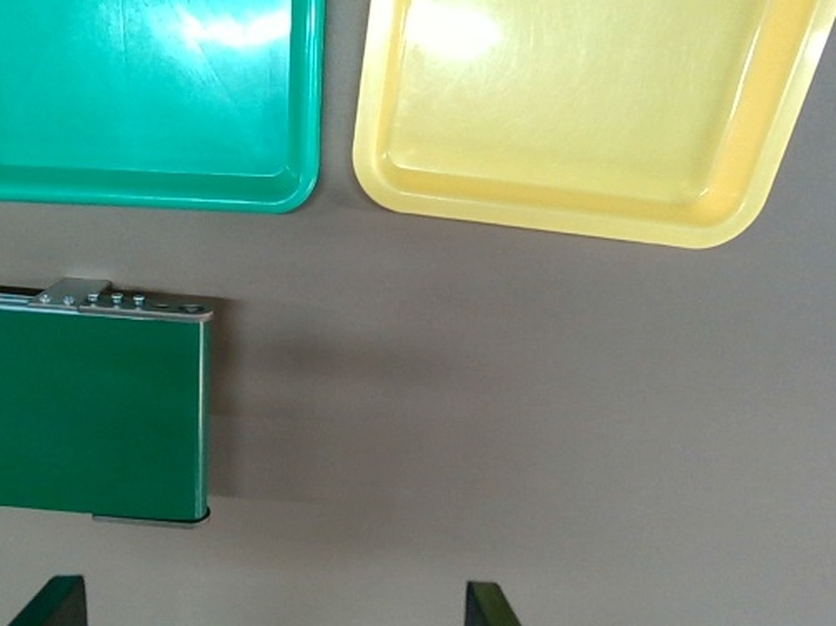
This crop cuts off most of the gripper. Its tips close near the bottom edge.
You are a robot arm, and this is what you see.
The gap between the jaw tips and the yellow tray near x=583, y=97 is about 0.378 meters.
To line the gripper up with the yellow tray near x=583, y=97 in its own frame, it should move 0.179 meters right and 0.199 meters up.
